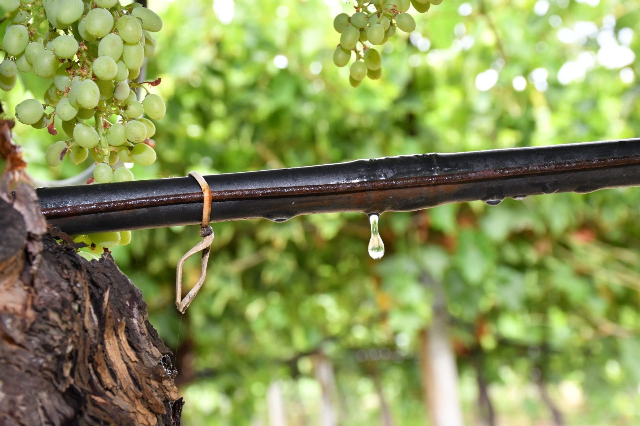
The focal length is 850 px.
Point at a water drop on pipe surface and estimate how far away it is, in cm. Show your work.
Position in the image: (376, 238)
Opposite edges: (374, 214), (377, 258)
Span in the image = sqrt((377 - 374)**2 + (258 - 214)**2) = 44 px
Real span ~ 1.7 cm
Distance from the camera = focal length * real span / span in the image = 850 * 1.7 / 44 = 32.8 cm
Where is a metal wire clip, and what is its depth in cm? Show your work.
Position in the image: (196, 249)
Opposite edges: (183, 312), (203, 178)
Span in the image = sqrt((203 - 183)**2 + (312 - 178)**2) = 135 px
Real span ~ 4.5 cm
Distance from the camera = focal length * real span / span in the image = 850 * 4.5 / 135 = 28.3 cm
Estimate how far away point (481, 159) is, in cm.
28.3
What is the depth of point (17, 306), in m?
0.244
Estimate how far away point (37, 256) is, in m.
0.248
